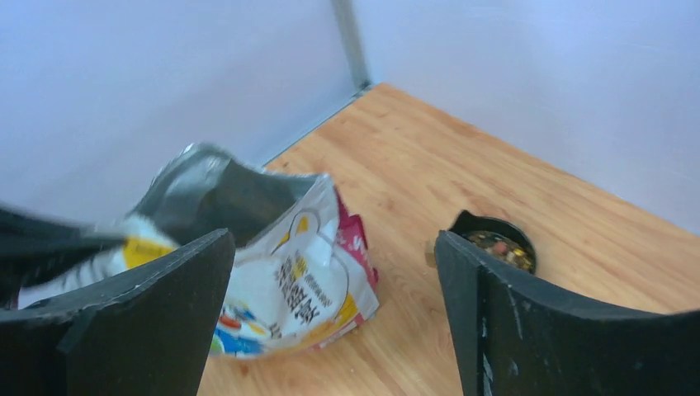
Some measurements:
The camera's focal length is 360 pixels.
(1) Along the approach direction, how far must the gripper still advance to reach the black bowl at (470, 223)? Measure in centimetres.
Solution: 22.1
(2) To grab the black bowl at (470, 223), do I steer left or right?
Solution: right
